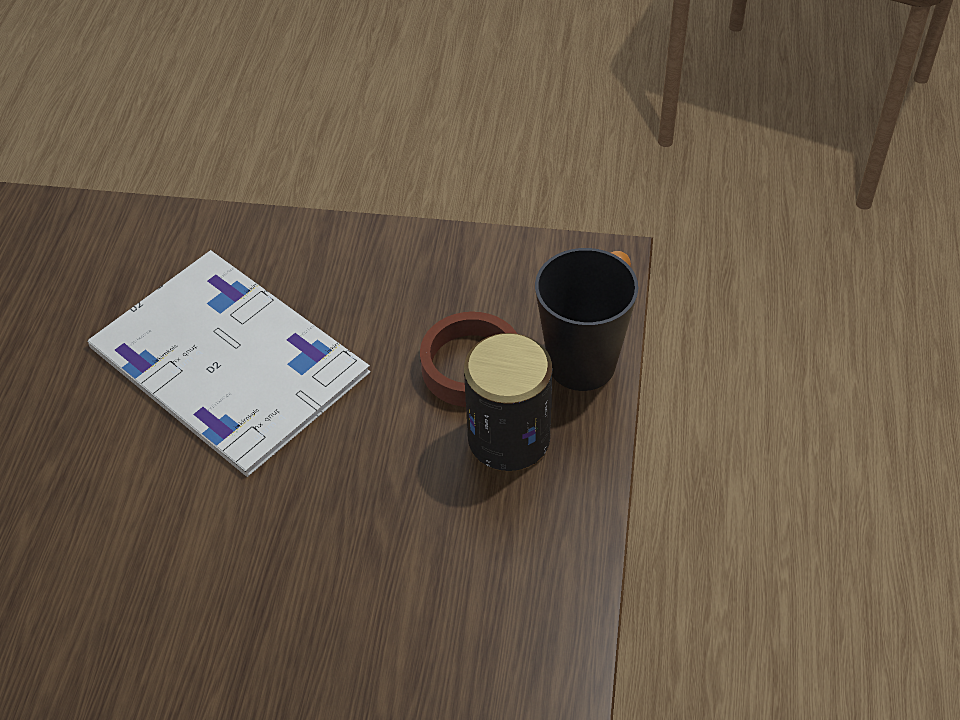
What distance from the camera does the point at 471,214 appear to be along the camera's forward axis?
231.4 cm

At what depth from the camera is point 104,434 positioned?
1.18m

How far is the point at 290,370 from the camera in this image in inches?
47.42

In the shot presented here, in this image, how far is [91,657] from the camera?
1040 millimetres

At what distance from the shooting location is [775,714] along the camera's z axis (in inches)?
67.74

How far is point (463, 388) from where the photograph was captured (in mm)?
1169

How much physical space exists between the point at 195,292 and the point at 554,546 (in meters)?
0.45

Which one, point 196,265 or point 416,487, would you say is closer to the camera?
point 416,487

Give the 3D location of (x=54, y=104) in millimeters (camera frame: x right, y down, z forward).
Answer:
(-836, -502, 2532)

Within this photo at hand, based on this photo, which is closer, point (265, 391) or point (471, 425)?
point (471, 425)

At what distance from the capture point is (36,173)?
2.41 meters

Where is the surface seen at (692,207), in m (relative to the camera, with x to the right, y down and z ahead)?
(0.381, -0.273, 2.311)

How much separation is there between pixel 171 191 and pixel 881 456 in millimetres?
1329

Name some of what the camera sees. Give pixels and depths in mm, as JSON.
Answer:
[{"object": "can", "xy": [508, 401], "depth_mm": 1056}, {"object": "cup", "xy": [585, 299], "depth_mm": 1193}]

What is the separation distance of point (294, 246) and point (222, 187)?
43.81 inches

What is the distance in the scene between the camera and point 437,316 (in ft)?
4.12

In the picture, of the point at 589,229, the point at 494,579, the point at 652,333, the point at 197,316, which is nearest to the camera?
the point at 494,579

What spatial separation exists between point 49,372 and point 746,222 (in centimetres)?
140.2
